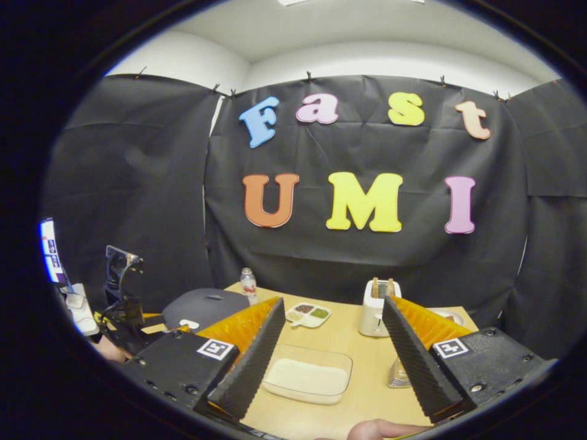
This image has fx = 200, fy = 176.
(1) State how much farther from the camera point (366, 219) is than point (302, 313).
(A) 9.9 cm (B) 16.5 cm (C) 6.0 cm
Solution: (B)
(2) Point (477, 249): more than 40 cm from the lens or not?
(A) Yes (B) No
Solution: (A)
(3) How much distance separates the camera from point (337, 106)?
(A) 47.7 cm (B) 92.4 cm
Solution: (B)
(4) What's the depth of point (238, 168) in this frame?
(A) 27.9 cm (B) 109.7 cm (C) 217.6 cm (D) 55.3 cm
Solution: (B)
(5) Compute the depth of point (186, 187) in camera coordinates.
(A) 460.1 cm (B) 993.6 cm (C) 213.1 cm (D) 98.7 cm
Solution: (D)
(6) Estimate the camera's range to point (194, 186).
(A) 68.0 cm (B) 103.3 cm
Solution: (B)
